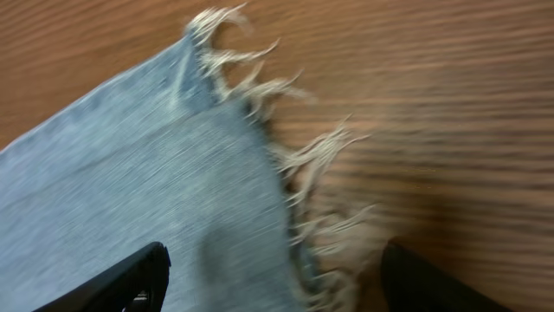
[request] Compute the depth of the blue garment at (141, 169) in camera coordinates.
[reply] 14.9 centimetres
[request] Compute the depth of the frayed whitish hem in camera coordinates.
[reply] 10.6 centimetres
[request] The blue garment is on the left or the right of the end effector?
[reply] left
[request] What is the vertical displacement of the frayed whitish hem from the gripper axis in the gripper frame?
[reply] 2.2 centimetres down
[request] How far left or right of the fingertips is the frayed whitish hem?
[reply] 2.1 centimetres to the right
